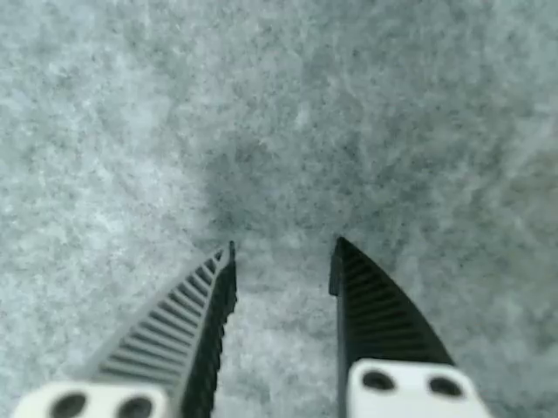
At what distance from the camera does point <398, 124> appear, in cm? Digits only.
10.2

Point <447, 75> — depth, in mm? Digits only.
97

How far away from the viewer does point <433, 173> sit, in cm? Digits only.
10.5

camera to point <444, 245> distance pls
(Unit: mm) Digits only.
111

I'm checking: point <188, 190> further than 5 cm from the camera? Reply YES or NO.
YES

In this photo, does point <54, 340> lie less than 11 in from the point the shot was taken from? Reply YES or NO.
YES

